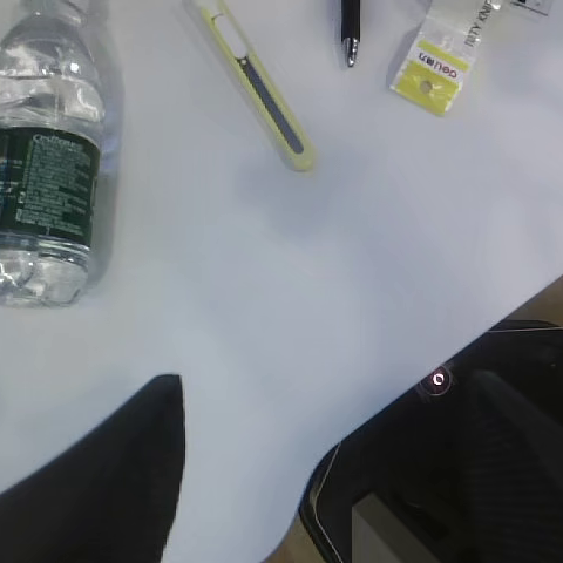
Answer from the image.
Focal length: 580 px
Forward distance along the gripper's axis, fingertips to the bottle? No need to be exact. 18 cm
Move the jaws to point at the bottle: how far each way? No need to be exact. left by 13 cm, up by 3 cm
